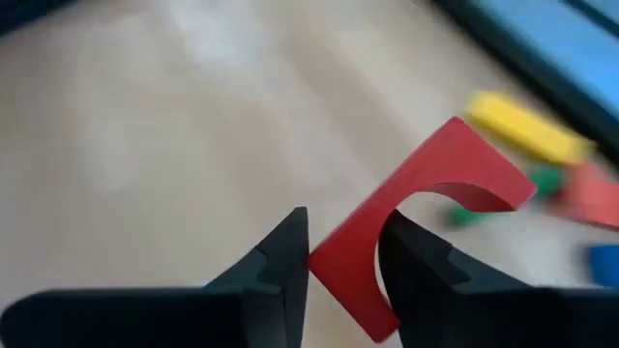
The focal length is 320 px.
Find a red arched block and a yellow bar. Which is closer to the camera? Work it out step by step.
Red arched block: pixel (456, 168), depth ≈ 8.6 cm
Yellow bar: pixel (543, 136), depth ≈ 21.9 cm
Depths: 8.6 < 21.9
Closer to the camera: red arched block
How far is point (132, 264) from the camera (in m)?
0.234
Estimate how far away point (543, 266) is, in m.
0.204
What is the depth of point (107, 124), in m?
0.288
